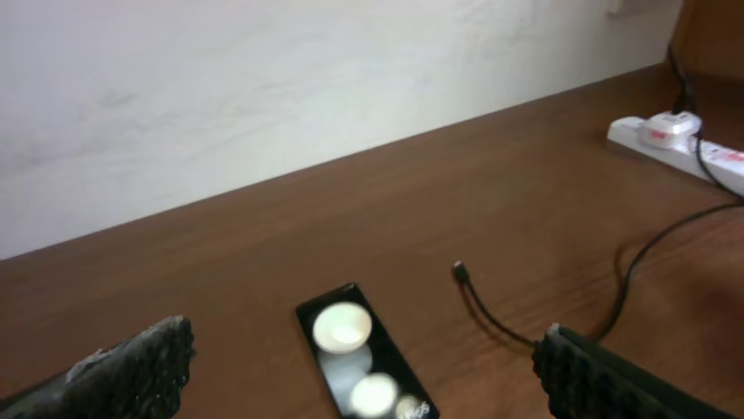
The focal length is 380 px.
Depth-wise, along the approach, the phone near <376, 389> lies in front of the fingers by 0.143 m.
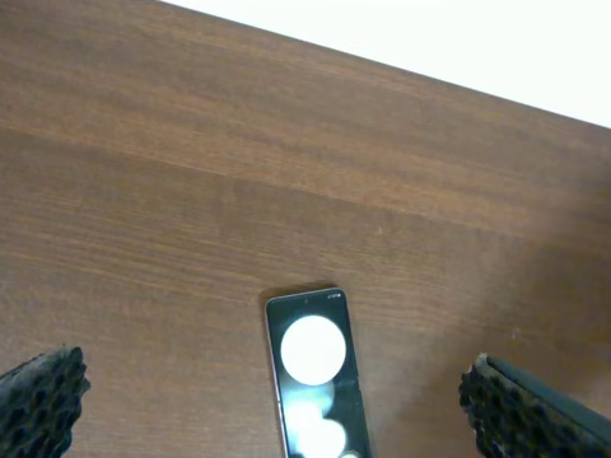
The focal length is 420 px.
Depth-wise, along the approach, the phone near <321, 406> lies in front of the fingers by 0.173 m.
